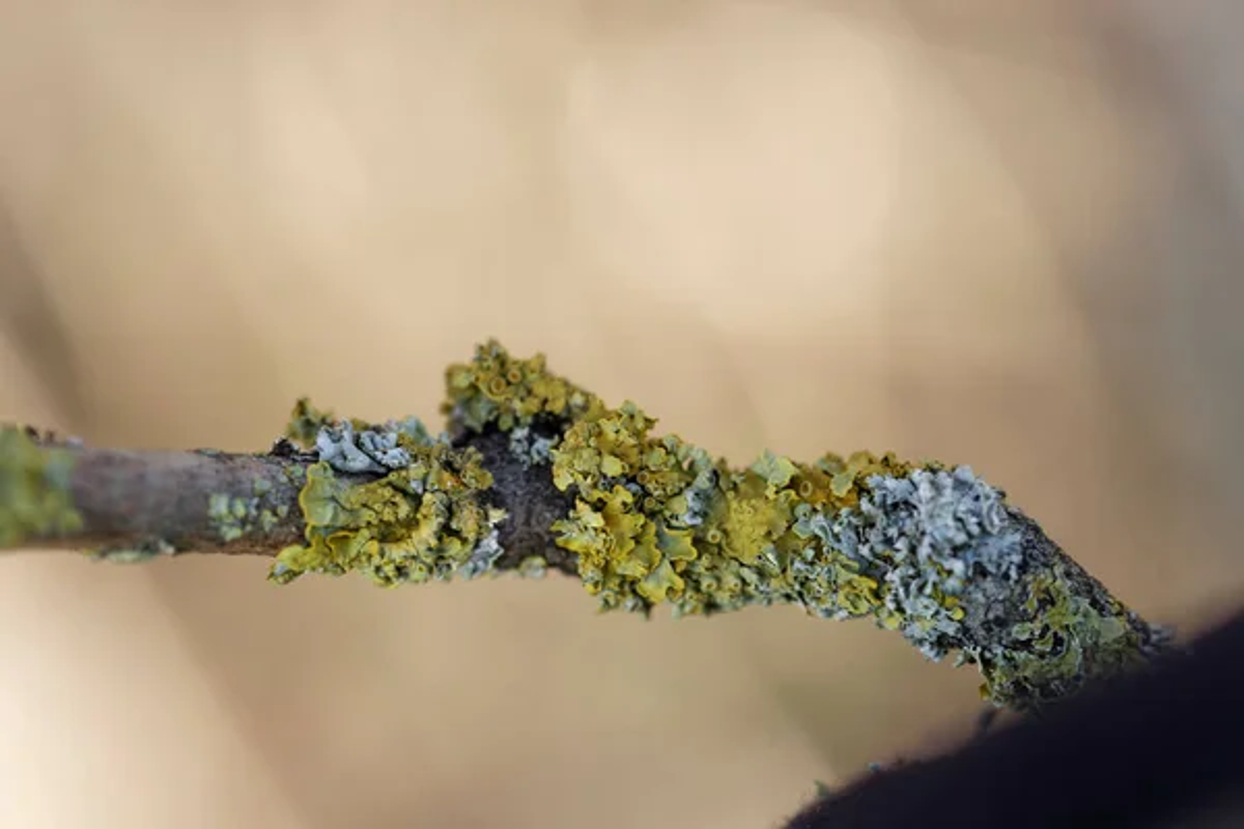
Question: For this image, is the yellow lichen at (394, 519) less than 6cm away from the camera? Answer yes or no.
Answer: no

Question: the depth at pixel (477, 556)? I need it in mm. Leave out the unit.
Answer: 113

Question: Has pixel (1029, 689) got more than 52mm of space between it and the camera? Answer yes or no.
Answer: yes

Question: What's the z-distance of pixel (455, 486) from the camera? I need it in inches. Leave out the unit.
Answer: 4.4

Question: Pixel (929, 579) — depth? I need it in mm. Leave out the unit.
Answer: 107

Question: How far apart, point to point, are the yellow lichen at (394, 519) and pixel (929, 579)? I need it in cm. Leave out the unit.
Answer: 4.4

